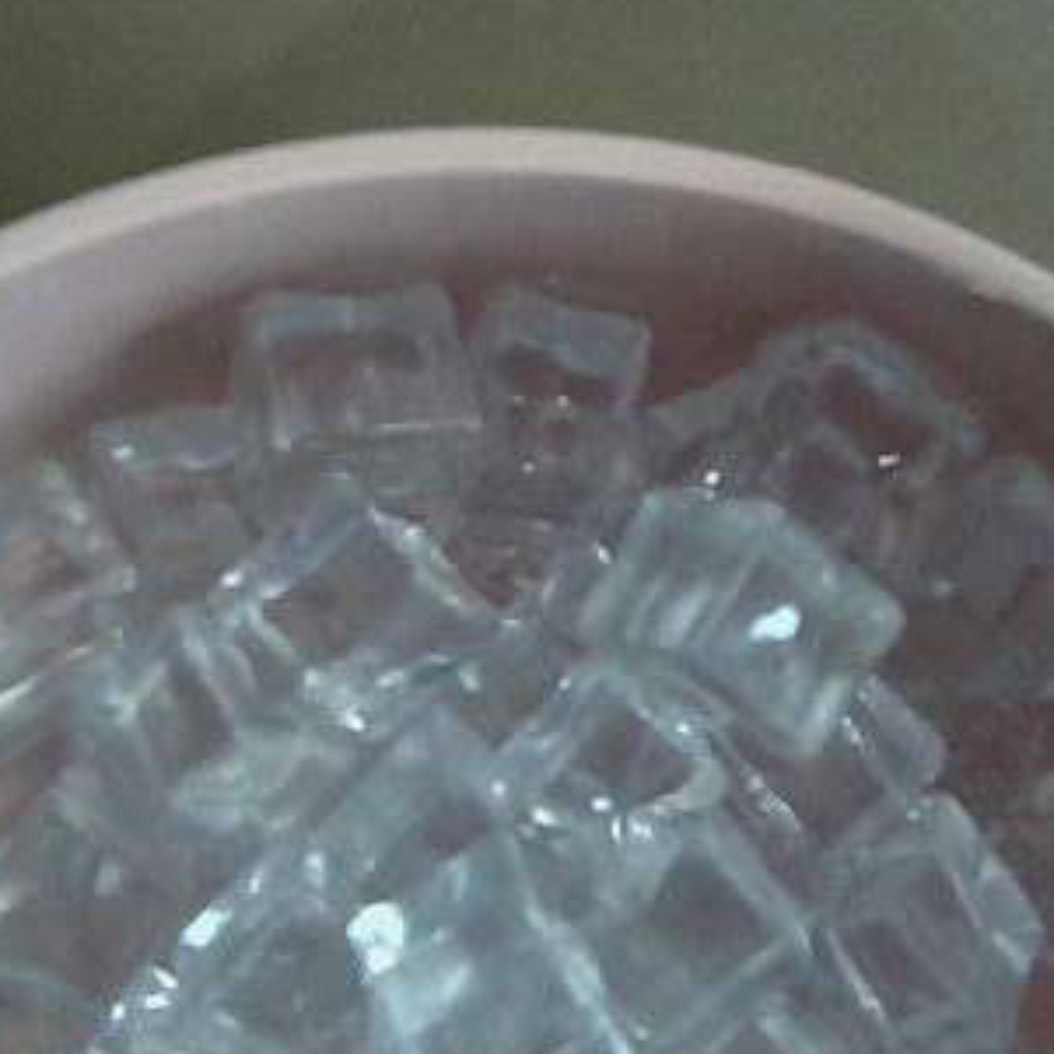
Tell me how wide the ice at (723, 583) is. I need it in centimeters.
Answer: I'd estimate 1.8 cm.
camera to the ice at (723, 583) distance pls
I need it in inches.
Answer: Roughly 6.5 in.
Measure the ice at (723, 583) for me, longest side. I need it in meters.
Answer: Probably 0.029 m.
